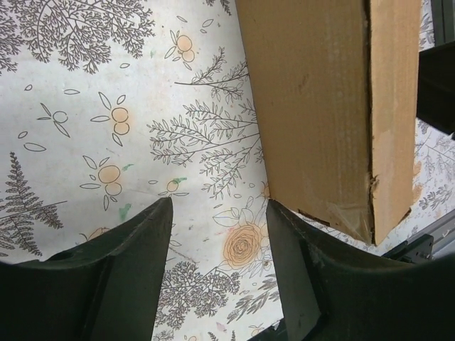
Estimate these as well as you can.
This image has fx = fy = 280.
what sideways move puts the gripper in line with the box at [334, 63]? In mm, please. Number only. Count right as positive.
+58
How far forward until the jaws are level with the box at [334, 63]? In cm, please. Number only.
5.0
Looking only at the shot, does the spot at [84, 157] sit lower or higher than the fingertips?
higher
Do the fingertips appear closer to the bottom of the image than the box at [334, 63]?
yes
